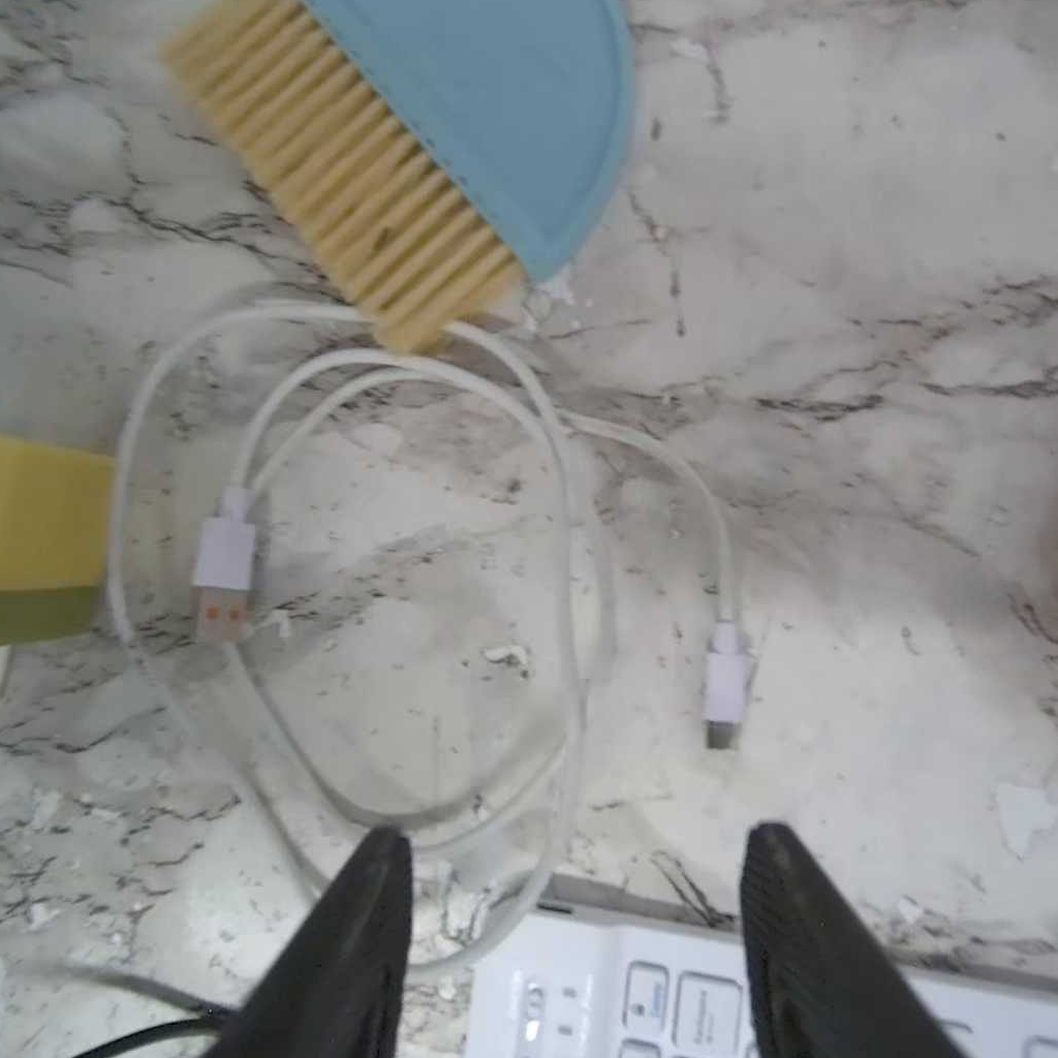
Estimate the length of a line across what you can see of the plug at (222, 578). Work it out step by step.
Real size: about 3.7 cm
Edges: (217, 644), (229, 489)
Size in pixels = sqrt((229 - 217)^2 + (644 - 489)^2) = 155 px
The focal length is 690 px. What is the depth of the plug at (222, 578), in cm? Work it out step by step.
Distance from the camera = focal length * real size / size in pixels = 690 * 3.7 / 155 = 16.5 cm
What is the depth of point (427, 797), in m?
0.177
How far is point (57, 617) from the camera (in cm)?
17.3
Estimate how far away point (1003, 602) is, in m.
0.168
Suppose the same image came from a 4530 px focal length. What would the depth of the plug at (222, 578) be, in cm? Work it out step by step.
Distance from the camera = focal length * real size / size in pixels = 4530 * 3.7 / 155 = 108.1 cm
